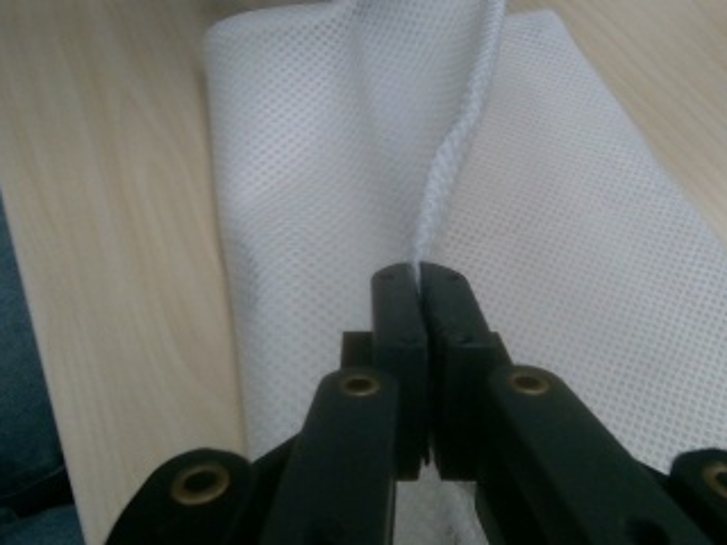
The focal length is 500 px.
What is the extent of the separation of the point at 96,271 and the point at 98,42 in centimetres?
14.1

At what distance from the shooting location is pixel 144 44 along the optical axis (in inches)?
10.64

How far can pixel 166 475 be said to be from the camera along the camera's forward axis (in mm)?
58

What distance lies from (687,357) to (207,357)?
0.207 m

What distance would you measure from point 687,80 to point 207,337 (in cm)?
30.5

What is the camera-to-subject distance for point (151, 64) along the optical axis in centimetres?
26.4

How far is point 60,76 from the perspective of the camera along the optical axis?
0.839 feet

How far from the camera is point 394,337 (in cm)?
8.2

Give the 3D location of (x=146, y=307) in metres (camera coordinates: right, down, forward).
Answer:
(-0.090, 0.015, 0.207)

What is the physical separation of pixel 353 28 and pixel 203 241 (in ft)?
0.443

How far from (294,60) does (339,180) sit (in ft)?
0.235

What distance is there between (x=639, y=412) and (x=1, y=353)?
0.310 metres

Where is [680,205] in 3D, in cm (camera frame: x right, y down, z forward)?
(16.4, -3.5, 25.1)

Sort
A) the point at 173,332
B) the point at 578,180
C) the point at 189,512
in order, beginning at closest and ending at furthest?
the point at 189,512
the point at 173,332
the point at 578,180

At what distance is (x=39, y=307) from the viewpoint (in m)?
0.202

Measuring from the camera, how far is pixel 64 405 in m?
0.186

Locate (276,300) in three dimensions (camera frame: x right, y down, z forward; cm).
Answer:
(-3.5, 1.1, 19.8)

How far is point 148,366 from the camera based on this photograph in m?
0.196

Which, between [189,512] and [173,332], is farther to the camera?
[173,332]

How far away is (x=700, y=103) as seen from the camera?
0.926 feet

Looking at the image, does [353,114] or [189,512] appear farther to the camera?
[353,114]

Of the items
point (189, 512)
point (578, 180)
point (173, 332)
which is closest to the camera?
point (189, 512)

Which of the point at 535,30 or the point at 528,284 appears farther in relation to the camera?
the point at 535,30
